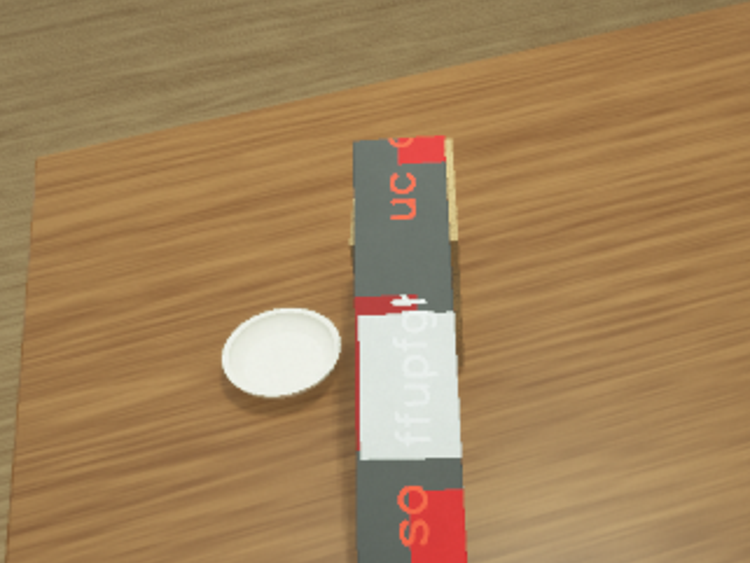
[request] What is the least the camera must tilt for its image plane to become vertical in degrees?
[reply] 42
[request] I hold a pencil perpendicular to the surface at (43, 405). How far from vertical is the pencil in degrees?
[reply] 0
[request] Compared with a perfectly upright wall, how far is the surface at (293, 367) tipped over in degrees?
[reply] 90
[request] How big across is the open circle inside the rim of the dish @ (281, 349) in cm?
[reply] 5.3
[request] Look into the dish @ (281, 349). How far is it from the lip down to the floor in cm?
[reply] 0.8
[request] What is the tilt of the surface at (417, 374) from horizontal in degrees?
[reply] 31
